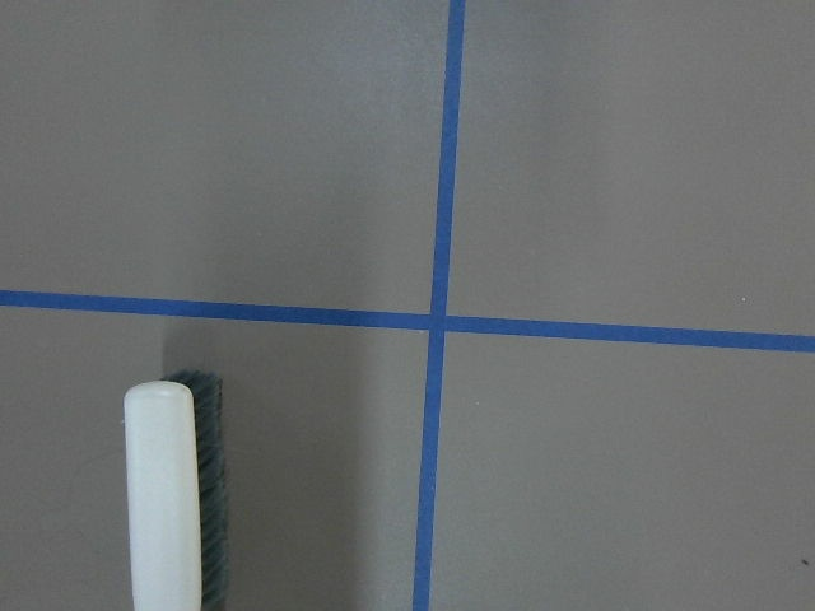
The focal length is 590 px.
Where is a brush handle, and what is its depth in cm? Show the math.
Pixel: (159, 416)
Edge pixels: (127, 498), (197, 495)
Span in pixels = √((197 - 127)² + (498 - 495)²) = 70 px
Actual span ≈ 3.7 cm
Distance = focal length · actual span / span in pixels = 590 · 3.7 / 70 = 31.2 cm
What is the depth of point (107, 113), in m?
0.38
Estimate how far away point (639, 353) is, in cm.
36.1
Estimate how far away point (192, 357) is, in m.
0.37
